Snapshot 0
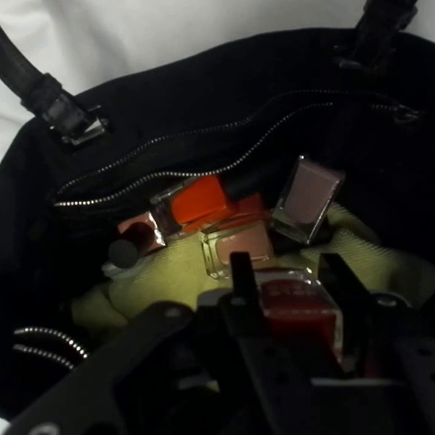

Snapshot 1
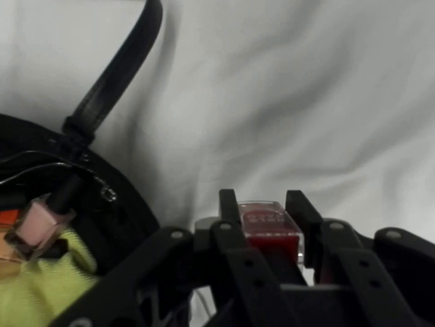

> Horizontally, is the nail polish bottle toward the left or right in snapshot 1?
left
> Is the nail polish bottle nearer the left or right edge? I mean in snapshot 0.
right
